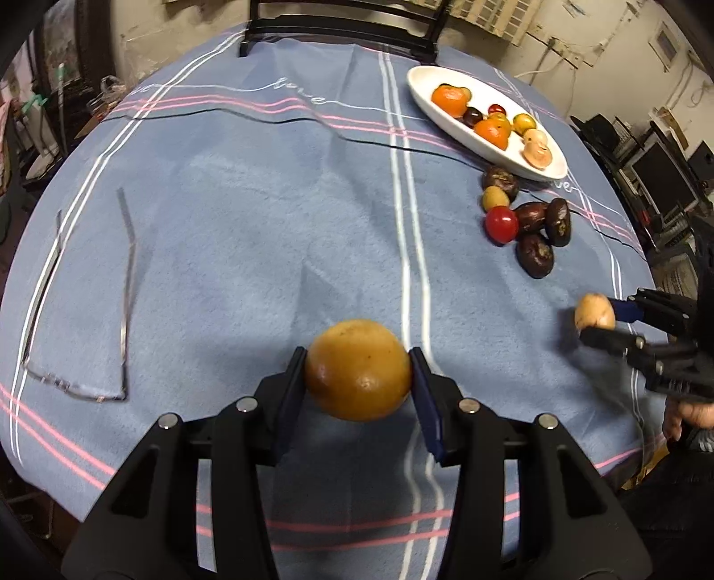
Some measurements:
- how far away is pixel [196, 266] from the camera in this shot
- Roughly 0.151 m
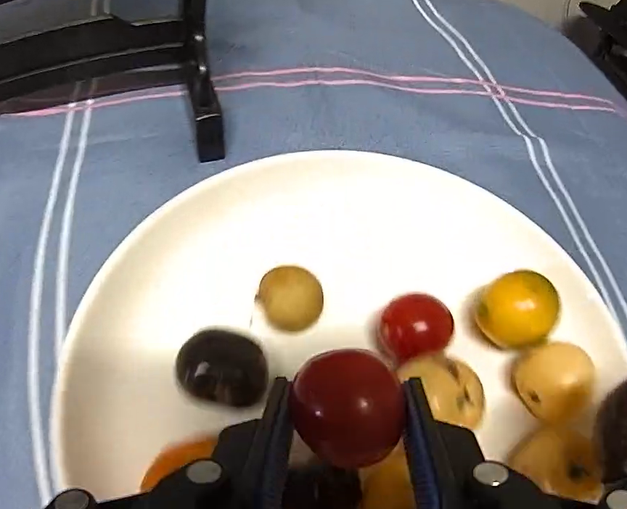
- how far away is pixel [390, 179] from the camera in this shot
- Roughly 0.225 m
